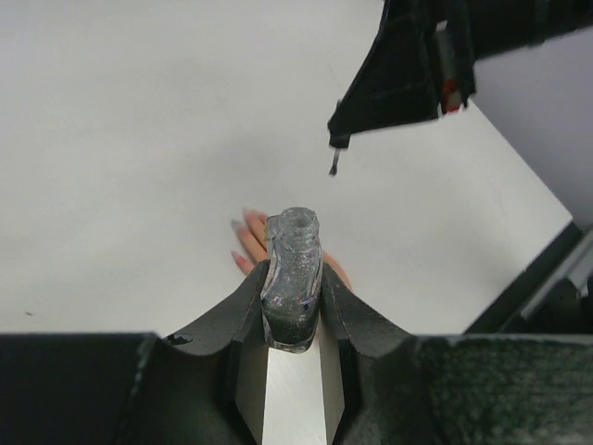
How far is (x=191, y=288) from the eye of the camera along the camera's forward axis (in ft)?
1.239

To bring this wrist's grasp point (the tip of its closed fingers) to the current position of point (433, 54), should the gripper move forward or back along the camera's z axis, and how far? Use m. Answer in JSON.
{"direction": "forward", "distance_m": 0.066}

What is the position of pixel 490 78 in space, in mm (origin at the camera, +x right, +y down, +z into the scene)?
(390, -304, 730)

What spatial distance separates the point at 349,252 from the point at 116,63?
39.5 cm

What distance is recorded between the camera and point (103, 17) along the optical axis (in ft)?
1.646

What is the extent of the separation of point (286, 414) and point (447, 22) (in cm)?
34.9

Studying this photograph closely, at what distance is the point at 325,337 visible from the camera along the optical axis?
0.369 ft

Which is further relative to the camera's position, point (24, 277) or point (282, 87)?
point (282, 87)

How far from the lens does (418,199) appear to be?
1.822 ft

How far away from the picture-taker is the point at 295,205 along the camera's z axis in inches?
18.58

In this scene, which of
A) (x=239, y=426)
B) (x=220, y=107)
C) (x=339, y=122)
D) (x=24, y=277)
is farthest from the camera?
(x=220, y=107)

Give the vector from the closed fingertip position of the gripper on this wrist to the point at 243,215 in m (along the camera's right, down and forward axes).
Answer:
(-0.065, -0.032, 0.289)

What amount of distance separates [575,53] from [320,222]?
55.3 centimetres

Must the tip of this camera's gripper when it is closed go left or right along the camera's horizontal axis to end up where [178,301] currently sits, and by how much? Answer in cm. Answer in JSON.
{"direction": "left", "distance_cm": 12.0}

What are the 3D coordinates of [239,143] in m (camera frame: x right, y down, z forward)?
(-0.079, -0.114, 0.486)

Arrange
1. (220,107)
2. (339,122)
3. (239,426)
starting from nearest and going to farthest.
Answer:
(239,426), (339,122), (220,107)

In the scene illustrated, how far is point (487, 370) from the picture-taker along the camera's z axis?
3.2cm

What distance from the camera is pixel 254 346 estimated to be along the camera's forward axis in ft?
0.312

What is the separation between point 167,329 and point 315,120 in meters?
0.368

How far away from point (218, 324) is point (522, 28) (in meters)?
0.225

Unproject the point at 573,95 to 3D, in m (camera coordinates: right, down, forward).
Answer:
(0.490, -0.236, 0.641)

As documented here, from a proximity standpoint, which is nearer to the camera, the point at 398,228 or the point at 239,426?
the point at 239,426

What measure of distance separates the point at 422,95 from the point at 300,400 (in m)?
0.302

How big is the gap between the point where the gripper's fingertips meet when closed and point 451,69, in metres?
0.157

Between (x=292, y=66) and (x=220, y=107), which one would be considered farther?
(x=292, y=66)

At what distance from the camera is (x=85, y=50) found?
467 mm

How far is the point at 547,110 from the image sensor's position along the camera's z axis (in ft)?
2.224
